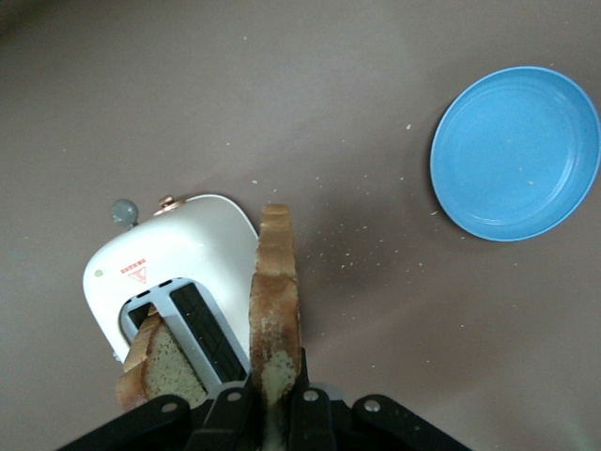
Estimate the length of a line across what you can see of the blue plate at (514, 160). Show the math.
Physical size ≈ 20.1 cm
Edge pixels: (451, 218), (580, 88)
Apparent size = sqrt((580 - 451)^2 + (218 - 88)^2) = 183 px
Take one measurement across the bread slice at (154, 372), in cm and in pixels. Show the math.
Physical size ≈ 6.7 cm
Edge pixels: (116, 395), (184, 354)
Apparent size = sqrt((184 - 116)^2 + (395 - 354)^2) = 79 px
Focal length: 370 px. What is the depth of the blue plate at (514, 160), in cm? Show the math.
Depth = focal length * physical size / apparent size = 370 * 20.1 / 183 = 40.6 cm
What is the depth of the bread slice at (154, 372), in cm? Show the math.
Depth = focal length * physical size / apparent size = 370 * 6.7 / 79 = 31.4 cm
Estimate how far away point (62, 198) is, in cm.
45.3
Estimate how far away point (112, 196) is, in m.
0.453
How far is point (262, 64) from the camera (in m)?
0.421
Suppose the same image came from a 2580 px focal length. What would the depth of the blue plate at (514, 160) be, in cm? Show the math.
Depth = focal length * physical size / apparent size = 2580 * 20.1 / 183 = 283.4 cm
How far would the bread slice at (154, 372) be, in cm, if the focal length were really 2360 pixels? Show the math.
Depth = focal length * physical size / apparent size = 2360 * 6.7 / 79 = 200.2 cm
